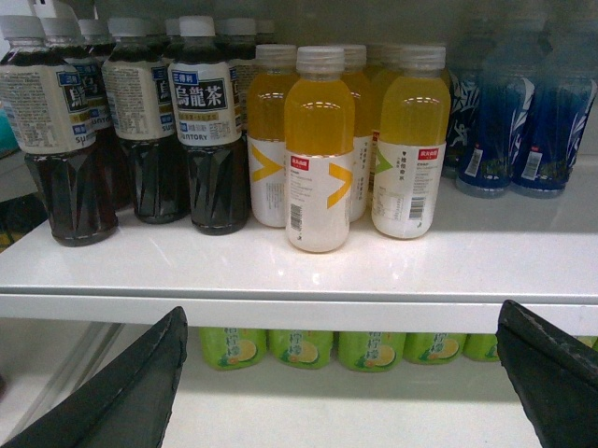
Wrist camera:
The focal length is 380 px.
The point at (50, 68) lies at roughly 31 cm from the camera.
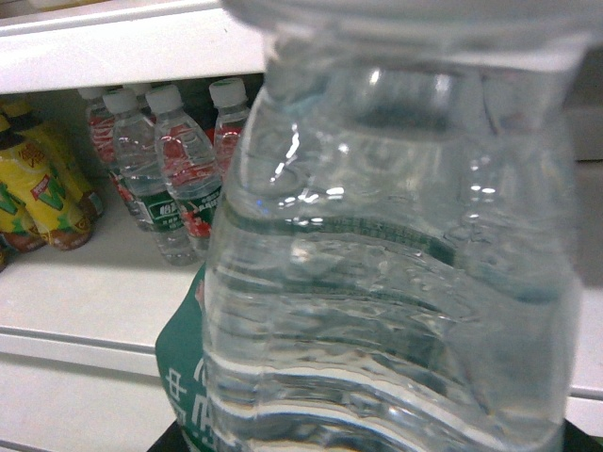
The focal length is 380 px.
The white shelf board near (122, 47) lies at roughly 19 cm from the camera.
